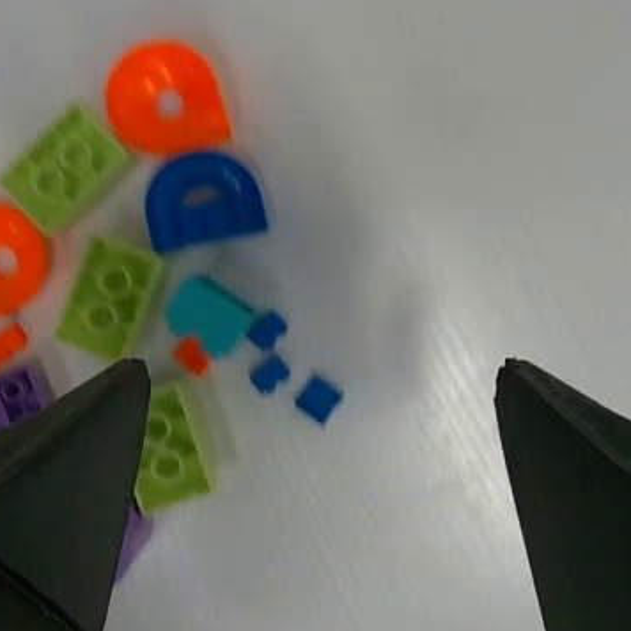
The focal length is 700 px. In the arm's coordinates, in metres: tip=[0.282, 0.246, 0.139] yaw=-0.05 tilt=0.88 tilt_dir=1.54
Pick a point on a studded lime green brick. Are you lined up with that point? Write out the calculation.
Studded lime green brick: at (78, 160)
Where the gripper would land, going straight down: (333, 333)
Gap right in the image ≈ -0.104 m
Gap up in the image ≈ 0.072 m
Image right, in the arm's axes = (cos(yaw), sin(yaw)) = (cos(-0.05), sin(-0.05)) = (0.999, -0.050)
Image up, in the arm's axes = (-sin(yaw), cos(yaw)) = (0.050, 0.999)
Move = gap right · image right + gap up · image up = -0.104 · (0.999, -0.050) + 0.072 · (0.050, 0.999) = (-0.100, 0.077) m
Goal = tip + move = (0.282, 0.246) + (-0.100, 0.077) = (0.182, 0.323) m
Length of the move = √((-0.100)² + 0.077²) = 0.126 m
Lined up (within 0.02 m)? 0.126 ≥ 0.02, so no
